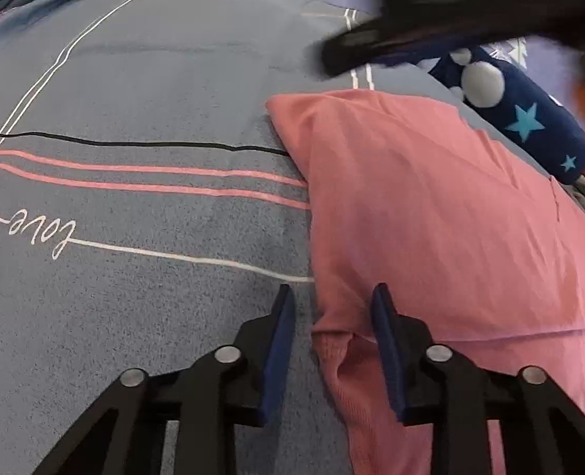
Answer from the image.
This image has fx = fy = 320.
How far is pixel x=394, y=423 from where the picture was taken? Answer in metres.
0.094 metres
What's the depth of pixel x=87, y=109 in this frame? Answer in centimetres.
19.4 centimetres
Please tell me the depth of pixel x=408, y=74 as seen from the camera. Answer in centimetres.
26.2 centimetres
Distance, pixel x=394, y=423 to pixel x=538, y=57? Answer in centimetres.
103.3 centimetres
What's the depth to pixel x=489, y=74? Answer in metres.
0.297 metres
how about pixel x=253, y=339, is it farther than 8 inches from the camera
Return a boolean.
False
